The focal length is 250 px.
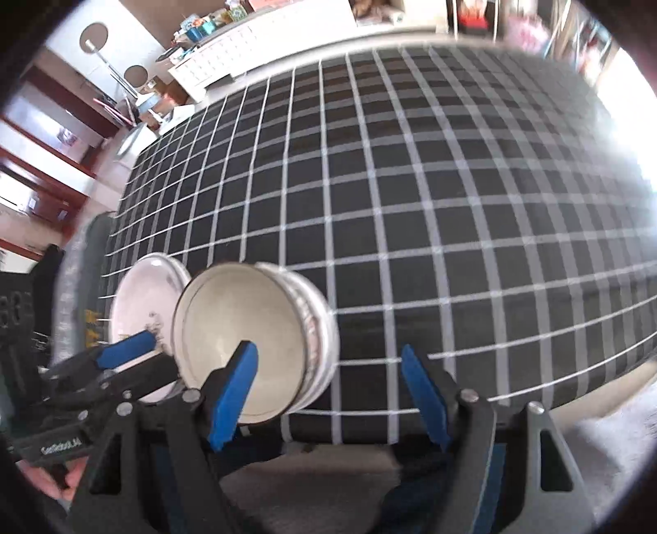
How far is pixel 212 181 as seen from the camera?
1.057 feet

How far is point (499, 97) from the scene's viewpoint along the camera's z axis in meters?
0.226

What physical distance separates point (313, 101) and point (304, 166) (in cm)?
13.4

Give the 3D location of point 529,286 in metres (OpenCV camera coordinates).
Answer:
(0.185, 0.007, 0.179)

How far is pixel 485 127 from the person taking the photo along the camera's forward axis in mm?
224

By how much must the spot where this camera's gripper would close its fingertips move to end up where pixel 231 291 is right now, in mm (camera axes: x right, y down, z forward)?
(-71, -28, 42)

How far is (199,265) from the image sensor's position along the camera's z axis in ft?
0.949

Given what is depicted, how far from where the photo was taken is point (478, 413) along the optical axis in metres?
0.061

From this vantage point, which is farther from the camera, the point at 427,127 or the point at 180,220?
the point at 180,220

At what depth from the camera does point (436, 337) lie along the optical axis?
197 millimetres

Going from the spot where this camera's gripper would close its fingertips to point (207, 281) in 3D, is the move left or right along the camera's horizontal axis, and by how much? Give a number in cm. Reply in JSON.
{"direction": "left", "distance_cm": 8.7}

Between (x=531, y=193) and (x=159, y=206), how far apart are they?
0.540 m

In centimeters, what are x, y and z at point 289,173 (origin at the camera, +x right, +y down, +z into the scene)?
(-4.8, -12.6, 28.1)

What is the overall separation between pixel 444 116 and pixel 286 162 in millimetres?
211

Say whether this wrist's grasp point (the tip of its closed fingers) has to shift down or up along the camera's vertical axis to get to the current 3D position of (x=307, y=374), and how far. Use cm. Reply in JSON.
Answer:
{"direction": "down", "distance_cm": 1.9}

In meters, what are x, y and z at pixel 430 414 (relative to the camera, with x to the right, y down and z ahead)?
(0.036, 0.049, 0.076)

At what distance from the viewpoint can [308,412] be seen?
0.211m

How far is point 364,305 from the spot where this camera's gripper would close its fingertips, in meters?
0.098

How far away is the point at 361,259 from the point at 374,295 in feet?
0.120

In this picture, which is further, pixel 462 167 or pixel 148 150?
pixel 148 150

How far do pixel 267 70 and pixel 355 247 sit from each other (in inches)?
61.62

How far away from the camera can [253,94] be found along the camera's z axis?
0.361 m

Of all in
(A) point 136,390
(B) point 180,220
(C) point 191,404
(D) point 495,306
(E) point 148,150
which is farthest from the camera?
(E) point 148,150

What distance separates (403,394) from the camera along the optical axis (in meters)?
0.193

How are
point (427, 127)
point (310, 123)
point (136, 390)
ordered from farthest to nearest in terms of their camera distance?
1. point (310, 123)
2. point (427, 127)
3. point (136, 390)

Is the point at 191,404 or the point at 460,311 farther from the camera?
the point at 460,311

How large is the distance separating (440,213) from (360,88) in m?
0.235
